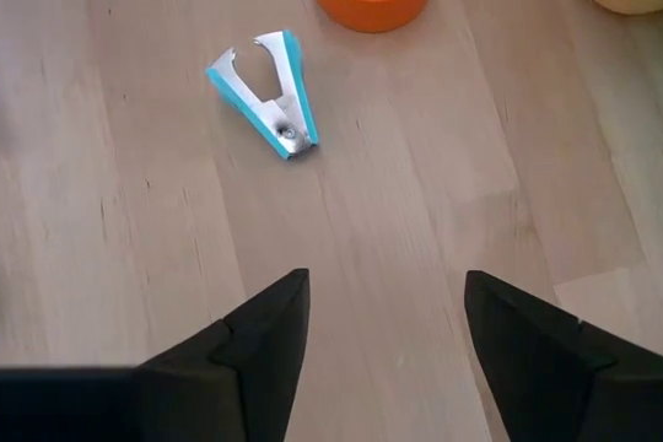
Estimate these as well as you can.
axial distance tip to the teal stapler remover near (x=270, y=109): 0.092 meters
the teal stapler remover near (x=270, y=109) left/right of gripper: Left
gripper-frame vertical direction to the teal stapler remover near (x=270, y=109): Up
